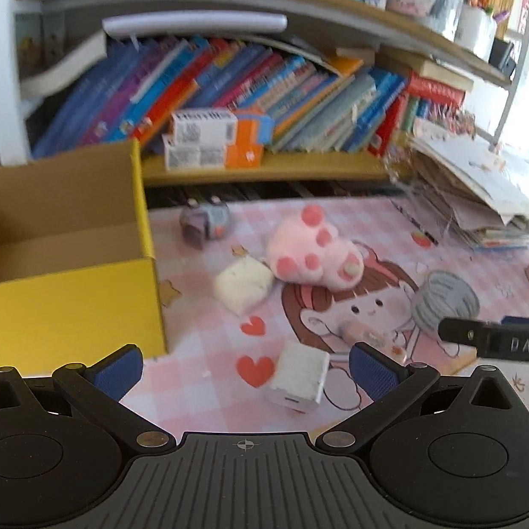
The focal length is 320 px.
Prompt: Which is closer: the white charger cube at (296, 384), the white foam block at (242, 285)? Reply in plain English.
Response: Between the white charger cube at (296, 384) and the white foam block at (242, 285), the one more in the foreground is the white charger cube.

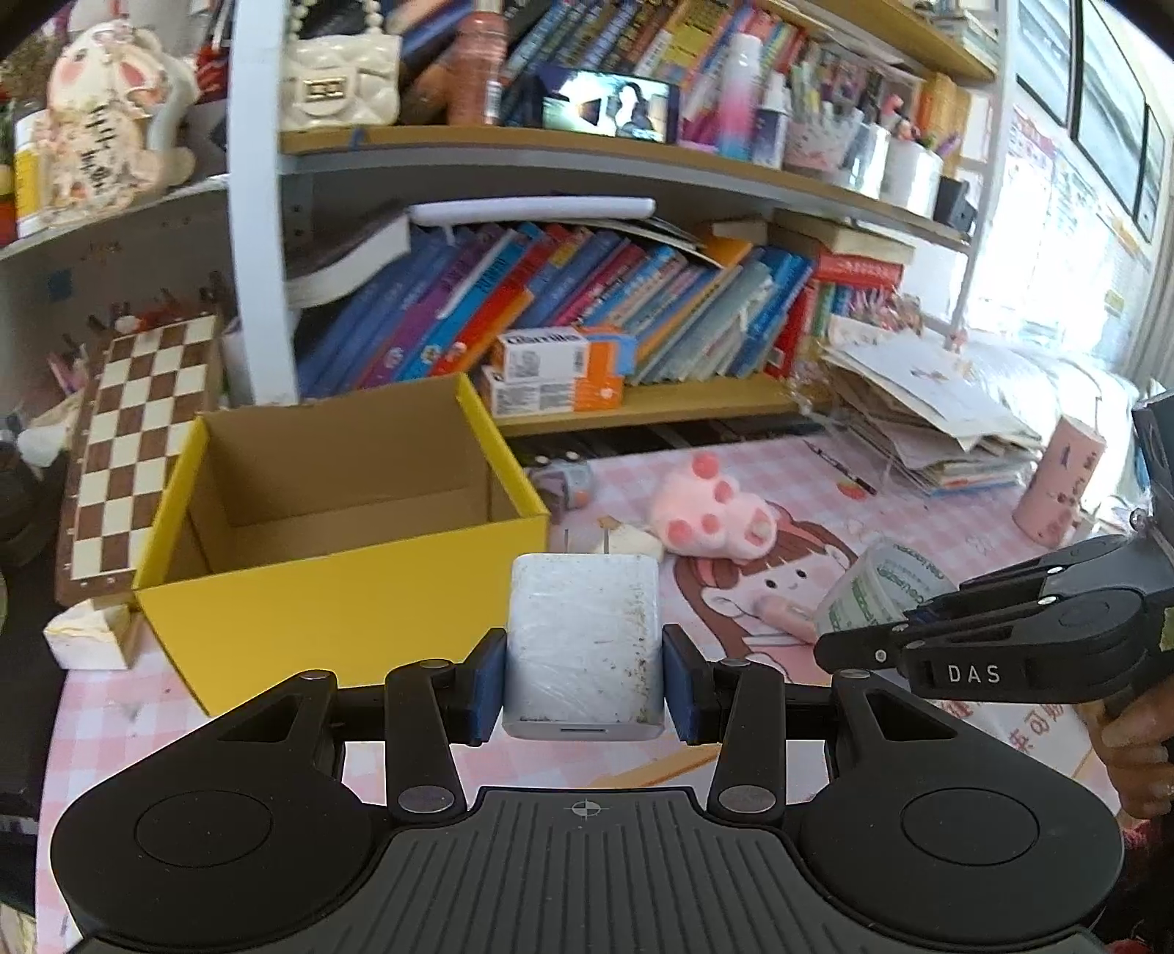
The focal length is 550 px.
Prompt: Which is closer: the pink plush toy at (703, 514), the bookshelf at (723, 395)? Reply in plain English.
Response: Between the pink plush toy at (703, 514) and the bookshelf at (723, 395), the one more in the foreground is the pink plush toy.

